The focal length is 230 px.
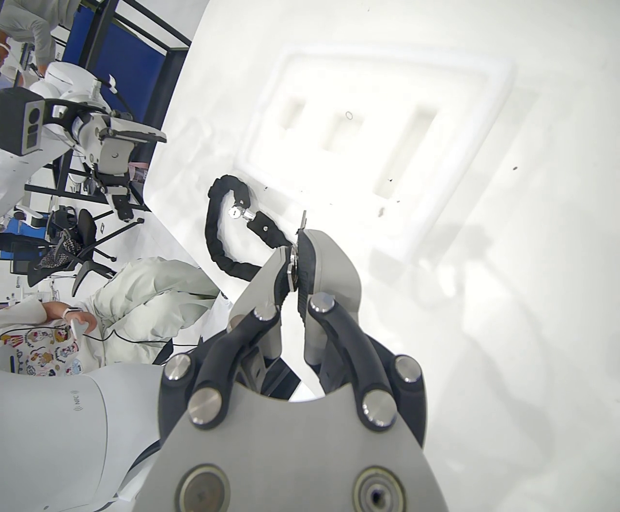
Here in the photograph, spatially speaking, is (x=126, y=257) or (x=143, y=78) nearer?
(x=143, y=78)

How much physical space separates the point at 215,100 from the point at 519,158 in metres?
0.549

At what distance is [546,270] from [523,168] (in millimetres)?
96

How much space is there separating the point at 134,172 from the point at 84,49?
1.761 ft

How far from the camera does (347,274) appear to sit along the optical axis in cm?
9.5

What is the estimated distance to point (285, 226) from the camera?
1.190 feet

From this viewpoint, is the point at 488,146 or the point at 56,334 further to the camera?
the point at 56,334

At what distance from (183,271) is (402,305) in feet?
2.933

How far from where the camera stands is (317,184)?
29.7 centimetres

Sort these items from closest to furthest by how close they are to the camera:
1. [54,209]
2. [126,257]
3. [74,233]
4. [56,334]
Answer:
1. [56,334]
2. [74,233]
3. [126,257]
4. [54,209]

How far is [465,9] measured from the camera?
230 millimetres

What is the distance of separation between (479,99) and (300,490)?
29.3cm

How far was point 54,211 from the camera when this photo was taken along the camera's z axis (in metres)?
2.613

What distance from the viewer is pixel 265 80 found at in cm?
41.1

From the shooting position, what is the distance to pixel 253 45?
0.437 m

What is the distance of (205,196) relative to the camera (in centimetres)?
48.9

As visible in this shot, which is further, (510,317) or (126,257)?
(126,257)

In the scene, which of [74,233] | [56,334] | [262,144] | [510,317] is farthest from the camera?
[74,233]

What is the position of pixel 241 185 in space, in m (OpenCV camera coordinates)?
(-0.105, -0.108, 0.405)

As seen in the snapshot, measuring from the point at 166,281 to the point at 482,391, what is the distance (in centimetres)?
95.4

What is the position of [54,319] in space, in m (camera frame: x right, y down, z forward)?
(-0.939, 0.274, 0.822)

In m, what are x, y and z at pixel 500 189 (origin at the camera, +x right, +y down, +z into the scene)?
(0.194, -0.056, 0.212)

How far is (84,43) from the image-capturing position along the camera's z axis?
0.877 metres
